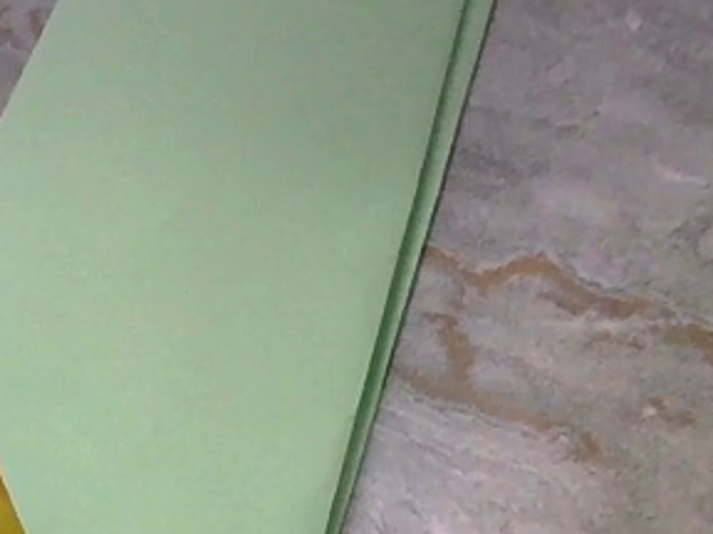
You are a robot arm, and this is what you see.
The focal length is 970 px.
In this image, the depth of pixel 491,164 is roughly ninety-eight millimetres.
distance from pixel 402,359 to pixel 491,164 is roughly twenty-seven millimetres
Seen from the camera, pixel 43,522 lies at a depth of one hundred forty-five millimetres.
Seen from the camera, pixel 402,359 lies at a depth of one hundred thirteen millimetres.
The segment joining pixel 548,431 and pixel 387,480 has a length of twenty-six millimetres.
